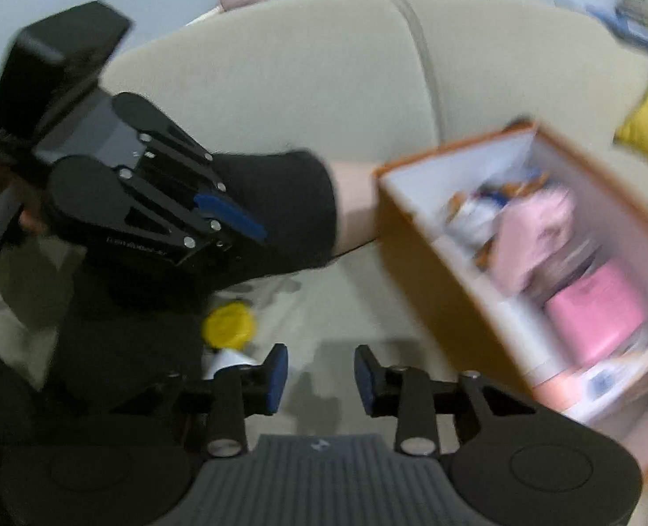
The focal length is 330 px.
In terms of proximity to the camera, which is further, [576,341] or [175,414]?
[576,341]

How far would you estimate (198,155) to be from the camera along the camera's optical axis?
18.9 centimetres

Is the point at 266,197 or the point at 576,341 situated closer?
the point at 576,341

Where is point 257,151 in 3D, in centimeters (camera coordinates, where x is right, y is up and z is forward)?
(-7.4, 12.5, 35.2)

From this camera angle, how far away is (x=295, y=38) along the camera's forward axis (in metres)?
0.317

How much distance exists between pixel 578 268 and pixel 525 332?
7.3 centimetres

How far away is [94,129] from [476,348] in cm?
25.3

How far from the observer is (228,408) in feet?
0.238

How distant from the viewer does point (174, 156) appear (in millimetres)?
171

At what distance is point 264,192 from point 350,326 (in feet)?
0.462

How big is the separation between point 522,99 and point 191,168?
0.456 metres

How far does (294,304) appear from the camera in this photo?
317 millimetres

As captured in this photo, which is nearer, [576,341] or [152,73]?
[576,341]

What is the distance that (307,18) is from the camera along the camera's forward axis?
31.1 centimetres

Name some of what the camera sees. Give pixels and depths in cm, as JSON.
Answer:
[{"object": "sofa backrest", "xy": [327, 78], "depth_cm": 33.7}]

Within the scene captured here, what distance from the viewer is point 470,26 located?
0.326 m

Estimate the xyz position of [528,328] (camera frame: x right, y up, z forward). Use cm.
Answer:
(17.4, -5.4, 23.8)

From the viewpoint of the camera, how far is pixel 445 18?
1.052ft
